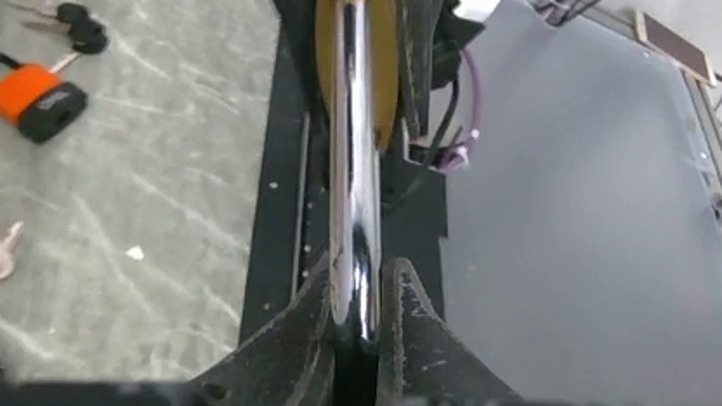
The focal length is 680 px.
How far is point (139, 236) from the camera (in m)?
0.435
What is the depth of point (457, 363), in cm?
8.8
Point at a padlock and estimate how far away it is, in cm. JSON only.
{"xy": [32, 98], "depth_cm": 42.5}
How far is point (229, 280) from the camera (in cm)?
45.1
